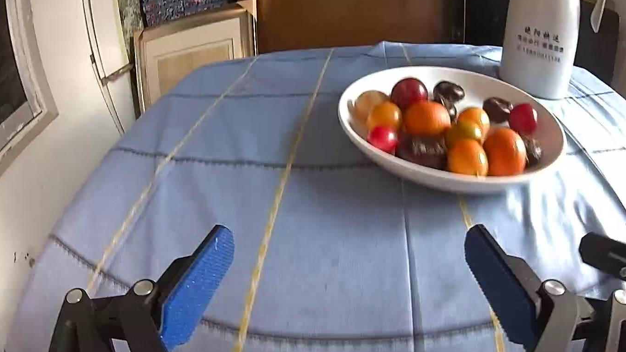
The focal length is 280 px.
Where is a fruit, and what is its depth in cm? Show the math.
Position in the image: (442, 124)
Edges: (403, 117), (450, 117)
Apparent size = 450 − 403 = 47 px
Physical size ≈ 4.7 cm
Distance = focal length × physical size ÷ apparent size = 280 × 4.7 ÷ 47 = 28.0 cm
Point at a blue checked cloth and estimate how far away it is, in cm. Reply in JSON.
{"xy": [353, 261], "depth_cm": 18.9}
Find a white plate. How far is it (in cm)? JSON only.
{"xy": [445, 176], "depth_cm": 19.7}
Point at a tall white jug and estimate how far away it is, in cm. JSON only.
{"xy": [540, 16], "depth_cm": 33.6}
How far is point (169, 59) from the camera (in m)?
1.063
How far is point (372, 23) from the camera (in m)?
1.097
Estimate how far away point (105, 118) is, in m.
0.950
